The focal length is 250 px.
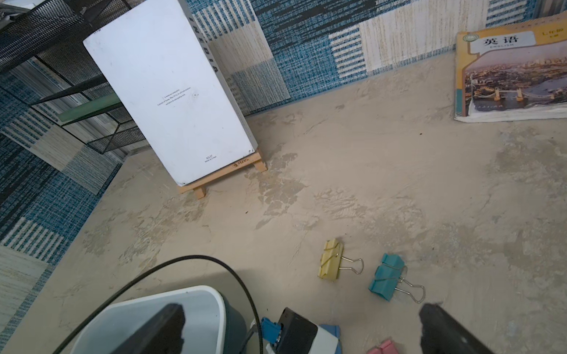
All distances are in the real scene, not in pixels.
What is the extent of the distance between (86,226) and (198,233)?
0.42 metres

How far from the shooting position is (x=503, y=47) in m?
0.45

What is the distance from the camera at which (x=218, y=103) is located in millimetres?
456

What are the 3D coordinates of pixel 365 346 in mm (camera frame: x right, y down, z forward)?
(98, 187, 285)

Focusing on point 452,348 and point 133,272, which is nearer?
point 452,348

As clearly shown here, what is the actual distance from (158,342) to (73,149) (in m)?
0.96

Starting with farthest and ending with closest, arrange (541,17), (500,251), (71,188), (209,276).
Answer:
(71,188) → (541,17) → (209,276) → (500,251)

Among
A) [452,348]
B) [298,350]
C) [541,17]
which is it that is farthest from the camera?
[541,17]

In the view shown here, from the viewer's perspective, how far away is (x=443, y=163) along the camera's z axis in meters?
0.38

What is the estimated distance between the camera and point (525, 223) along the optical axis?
28.3cm

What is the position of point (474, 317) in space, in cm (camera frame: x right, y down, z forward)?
(21.0, 14.3, 25.5)

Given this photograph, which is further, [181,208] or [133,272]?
[181,208]

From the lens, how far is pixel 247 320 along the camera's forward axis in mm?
366

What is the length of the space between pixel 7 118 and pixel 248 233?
719mm

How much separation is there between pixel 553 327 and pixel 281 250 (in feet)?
1.08

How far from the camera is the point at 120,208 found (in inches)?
27.83

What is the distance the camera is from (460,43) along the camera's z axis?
1.671 ft

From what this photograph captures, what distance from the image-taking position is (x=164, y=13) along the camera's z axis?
0.41 meters

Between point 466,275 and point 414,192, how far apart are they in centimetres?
12.8

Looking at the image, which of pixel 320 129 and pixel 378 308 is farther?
pixel 320 129

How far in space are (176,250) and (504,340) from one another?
0.52 metres

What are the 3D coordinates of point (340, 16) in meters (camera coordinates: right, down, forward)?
(0.128, -0.333, 0.546)

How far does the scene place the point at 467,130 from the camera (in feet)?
1.29
